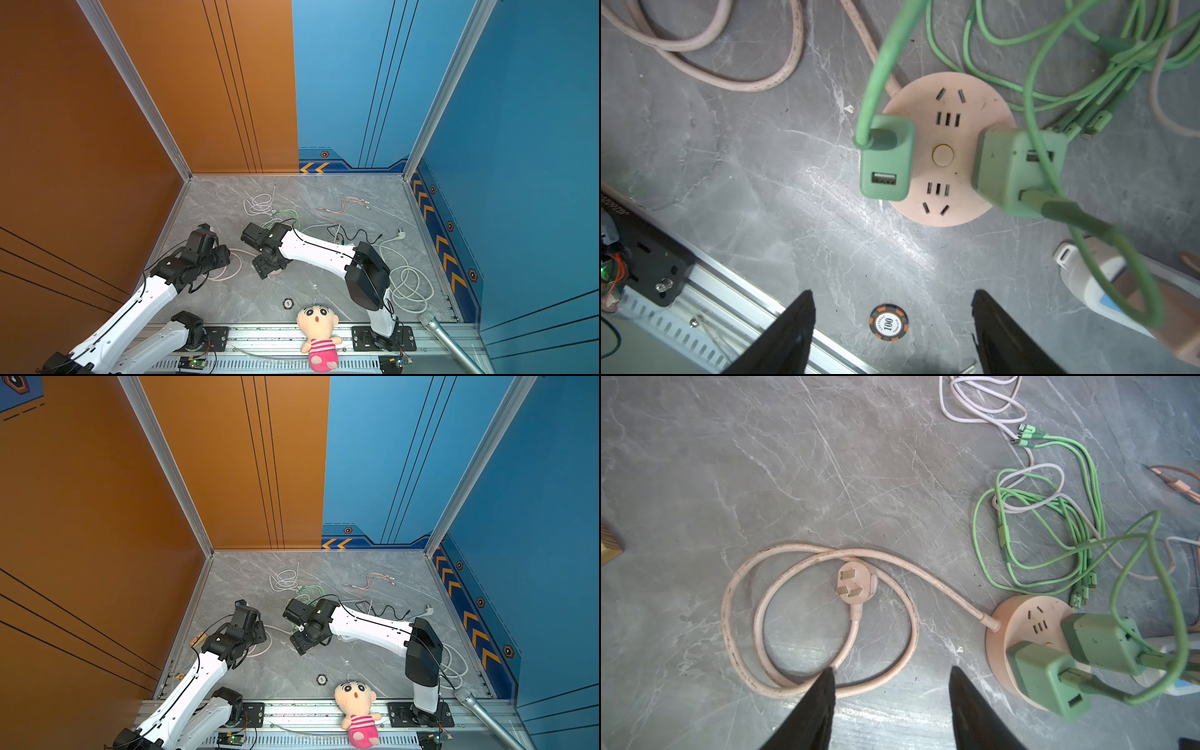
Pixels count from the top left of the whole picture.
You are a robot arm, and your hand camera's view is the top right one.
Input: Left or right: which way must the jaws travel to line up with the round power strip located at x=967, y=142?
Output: right
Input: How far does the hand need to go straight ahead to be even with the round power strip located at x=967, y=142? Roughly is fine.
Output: 0.08 m
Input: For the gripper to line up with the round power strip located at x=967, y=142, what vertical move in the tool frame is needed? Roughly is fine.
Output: 0.05 m up
